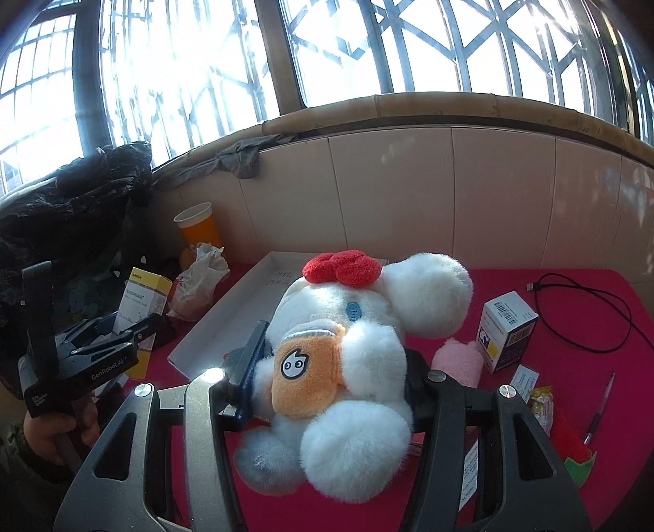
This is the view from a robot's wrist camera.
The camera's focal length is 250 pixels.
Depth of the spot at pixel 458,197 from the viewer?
Depth: 35.6 cm.
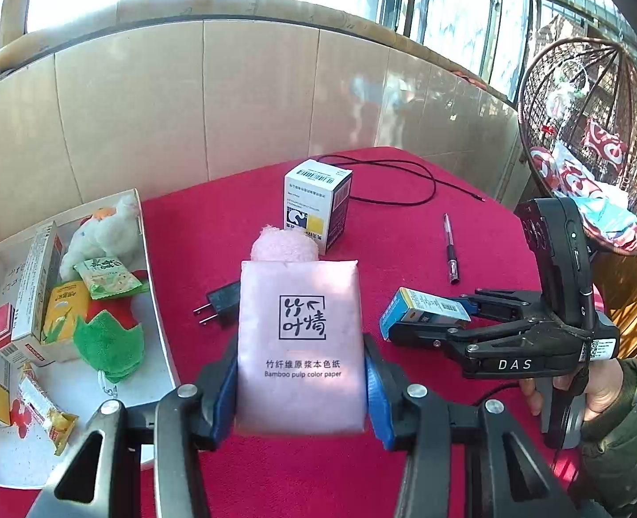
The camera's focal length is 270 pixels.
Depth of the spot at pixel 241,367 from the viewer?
Depth: 9.1 cm.
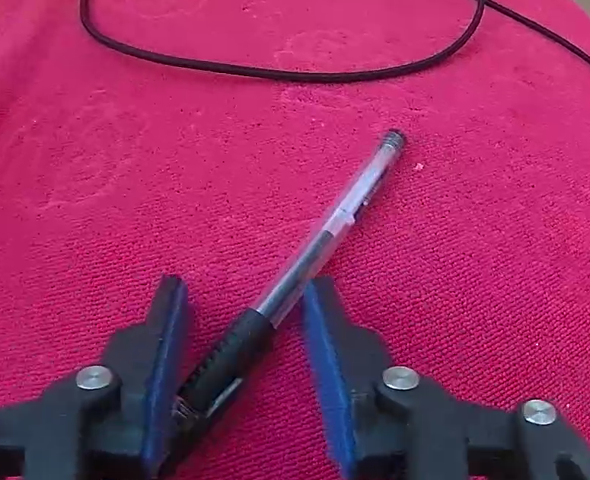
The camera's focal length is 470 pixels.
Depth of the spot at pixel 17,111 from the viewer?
Depth: 16.0 cm.
